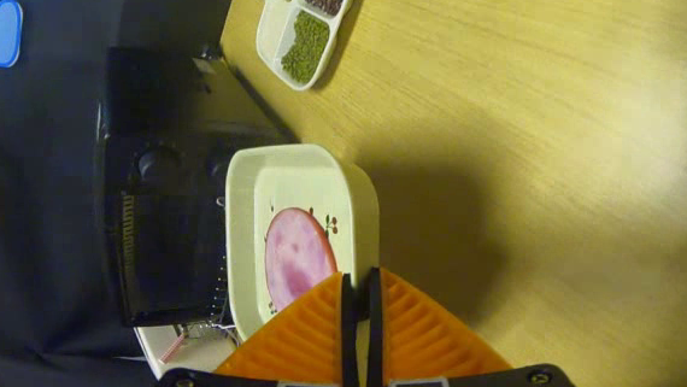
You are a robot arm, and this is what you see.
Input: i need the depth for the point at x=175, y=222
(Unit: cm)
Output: Around 37.0 centimetres.
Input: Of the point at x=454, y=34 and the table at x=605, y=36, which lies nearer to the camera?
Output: The table at x=605, y=36.
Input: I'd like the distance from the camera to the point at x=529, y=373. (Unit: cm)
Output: Around 7.3 centimetres.
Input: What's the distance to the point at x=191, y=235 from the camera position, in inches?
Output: Around 15.6 inches.
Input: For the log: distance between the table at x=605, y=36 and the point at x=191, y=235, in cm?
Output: Around 41.4 centimetres.
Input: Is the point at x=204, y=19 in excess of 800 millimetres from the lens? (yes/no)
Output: No.
